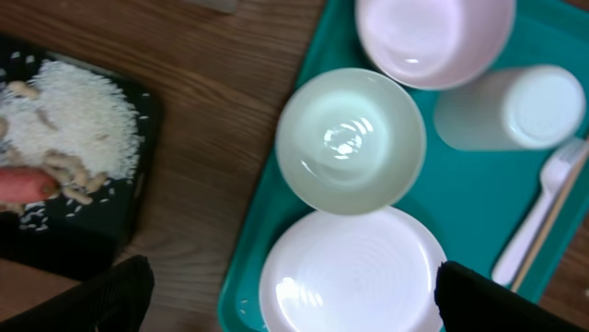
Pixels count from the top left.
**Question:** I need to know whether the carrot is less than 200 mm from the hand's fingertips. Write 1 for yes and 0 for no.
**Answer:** 0

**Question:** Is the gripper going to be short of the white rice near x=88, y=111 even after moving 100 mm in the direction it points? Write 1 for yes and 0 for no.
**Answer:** 1

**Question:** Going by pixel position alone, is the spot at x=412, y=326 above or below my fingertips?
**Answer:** Below

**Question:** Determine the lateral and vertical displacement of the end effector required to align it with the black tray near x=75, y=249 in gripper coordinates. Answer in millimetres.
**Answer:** Left 219 mm, then down 131 mm

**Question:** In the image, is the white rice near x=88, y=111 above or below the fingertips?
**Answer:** Above

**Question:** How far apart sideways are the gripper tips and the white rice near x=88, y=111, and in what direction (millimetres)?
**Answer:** Left 190 mm

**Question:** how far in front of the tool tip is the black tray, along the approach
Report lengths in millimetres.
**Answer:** 157 mm

